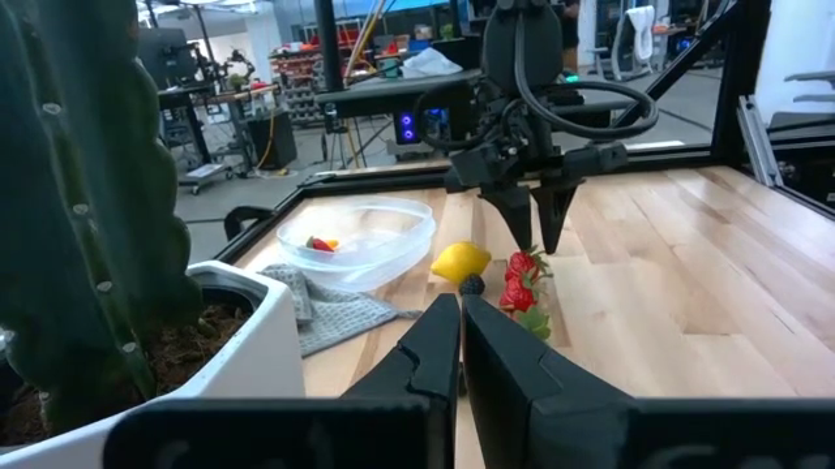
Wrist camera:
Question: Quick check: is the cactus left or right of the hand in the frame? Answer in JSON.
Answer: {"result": "left"}

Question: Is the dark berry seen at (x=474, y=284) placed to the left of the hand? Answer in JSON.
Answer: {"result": false}

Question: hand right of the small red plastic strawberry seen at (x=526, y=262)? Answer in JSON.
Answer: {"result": false}

